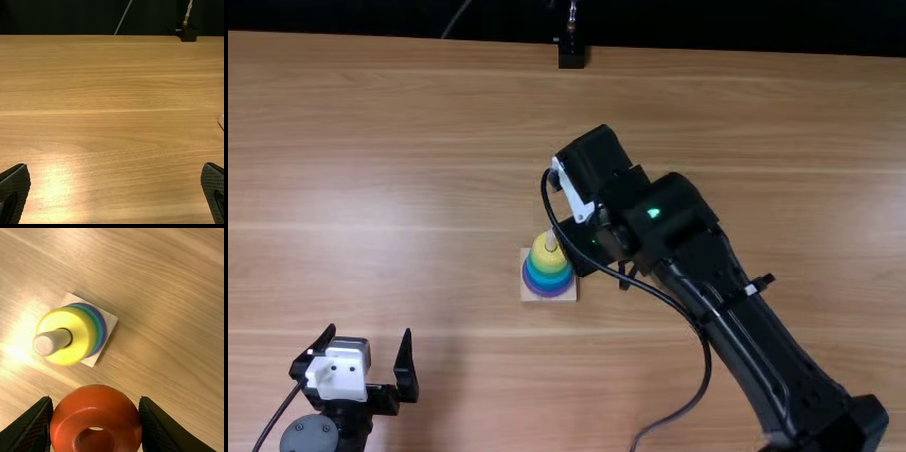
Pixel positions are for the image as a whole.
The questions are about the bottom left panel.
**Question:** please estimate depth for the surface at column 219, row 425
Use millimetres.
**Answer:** 312 mm.

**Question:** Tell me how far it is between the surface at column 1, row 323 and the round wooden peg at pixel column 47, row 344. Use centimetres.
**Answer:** 22.7 cm.

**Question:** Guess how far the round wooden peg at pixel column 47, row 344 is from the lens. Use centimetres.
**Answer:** 9.8 cm.

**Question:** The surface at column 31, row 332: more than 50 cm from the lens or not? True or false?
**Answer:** False.

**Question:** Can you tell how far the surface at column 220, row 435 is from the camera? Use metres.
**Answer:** 0.314 m.

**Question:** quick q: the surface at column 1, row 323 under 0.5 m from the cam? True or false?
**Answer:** True.

